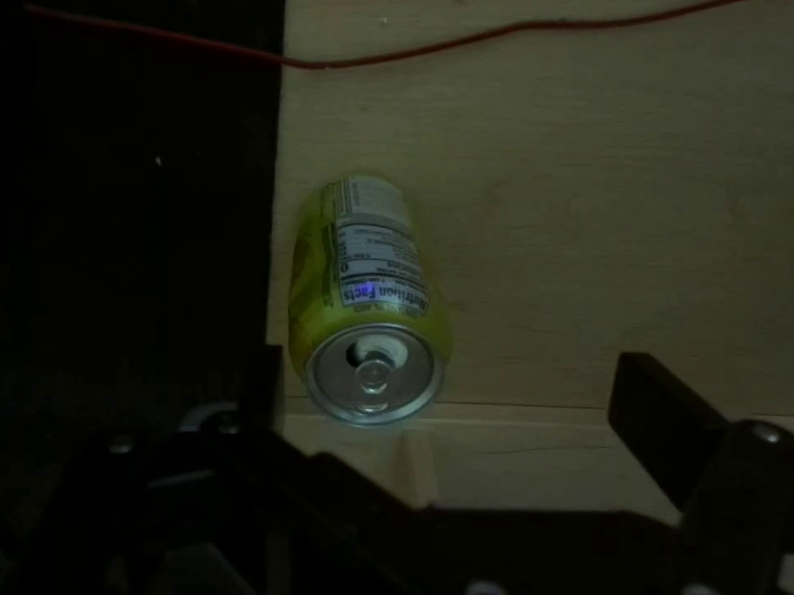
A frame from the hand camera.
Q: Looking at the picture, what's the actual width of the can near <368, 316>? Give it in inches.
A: 2.3 inches
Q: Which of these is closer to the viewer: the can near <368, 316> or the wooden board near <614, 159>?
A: The can
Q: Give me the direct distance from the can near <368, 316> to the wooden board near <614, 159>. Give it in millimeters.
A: 173 millimeters
